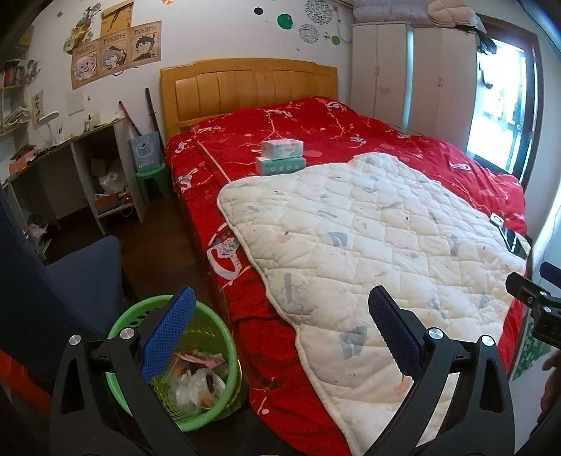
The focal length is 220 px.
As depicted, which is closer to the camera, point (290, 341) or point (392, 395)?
point (392, 395)

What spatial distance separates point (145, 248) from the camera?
1.147 metres

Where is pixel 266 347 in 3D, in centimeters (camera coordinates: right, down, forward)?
(-2.5, 19.1, 30.4)

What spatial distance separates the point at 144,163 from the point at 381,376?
1.823 meters

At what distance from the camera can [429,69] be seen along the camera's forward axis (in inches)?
49.00

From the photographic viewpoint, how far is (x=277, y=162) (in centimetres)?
68.2

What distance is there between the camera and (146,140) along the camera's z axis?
1.333m

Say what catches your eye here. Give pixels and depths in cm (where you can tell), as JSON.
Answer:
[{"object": "wooden headboard", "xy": [245, 87], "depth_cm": 155.3}, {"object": "trash", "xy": [196, 380]}, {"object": "round green perforated plastic basket", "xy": [125, 318], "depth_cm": 31.8}]

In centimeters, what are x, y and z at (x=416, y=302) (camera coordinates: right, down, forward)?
(20.1, 11.3, 26.4)

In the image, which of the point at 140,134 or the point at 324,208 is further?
the point at 140,134

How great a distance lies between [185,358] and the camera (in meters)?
0.414

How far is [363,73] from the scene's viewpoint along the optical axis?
1849 millimetres

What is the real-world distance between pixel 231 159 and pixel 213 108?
107.8 cm

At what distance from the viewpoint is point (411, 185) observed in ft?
2.194

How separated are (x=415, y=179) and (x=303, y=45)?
193.1 cm

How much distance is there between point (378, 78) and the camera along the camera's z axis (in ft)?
5.713

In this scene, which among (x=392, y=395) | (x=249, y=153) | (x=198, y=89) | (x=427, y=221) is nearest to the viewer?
(x=392, y=395)

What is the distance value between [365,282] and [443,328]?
0.145 metres
